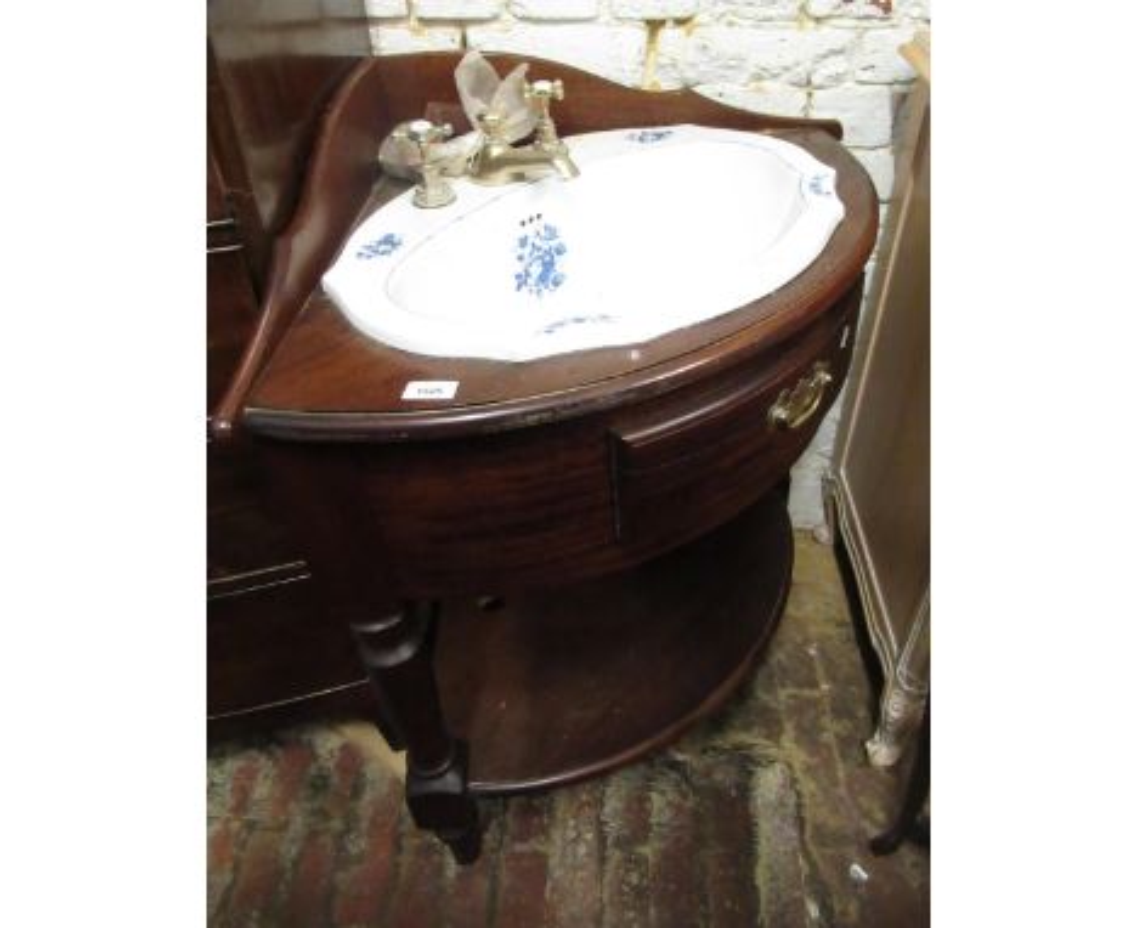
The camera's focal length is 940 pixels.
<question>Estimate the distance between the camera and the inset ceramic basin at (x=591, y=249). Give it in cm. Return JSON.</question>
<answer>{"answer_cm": 118.5}</answer>
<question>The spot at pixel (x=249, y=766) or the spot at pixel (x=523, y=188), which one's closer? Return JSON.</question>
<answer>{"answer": "spot at pixel (x=523, y=188)"}</answer>
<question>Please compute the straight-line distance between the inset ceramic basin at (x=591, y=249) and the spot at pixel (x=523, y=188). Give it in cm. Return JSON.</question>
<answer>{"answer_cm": 12.0}</answer>
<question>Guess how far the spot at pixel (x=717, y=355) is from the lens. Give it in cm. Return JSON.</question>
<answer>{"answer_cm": 83.0}</answer>
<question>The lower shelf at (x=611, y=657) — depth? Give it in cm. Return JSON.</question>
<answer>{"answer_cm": 139.5}</answer>
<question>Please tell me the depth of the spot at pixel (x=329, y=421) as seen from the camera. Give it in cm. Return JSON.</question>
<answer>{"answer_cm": 79.8}</answer>
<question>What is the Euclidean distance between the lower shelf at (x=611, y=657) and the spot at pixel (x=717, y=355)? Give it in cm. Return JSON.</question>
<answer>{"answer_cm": 68.6}</answer>
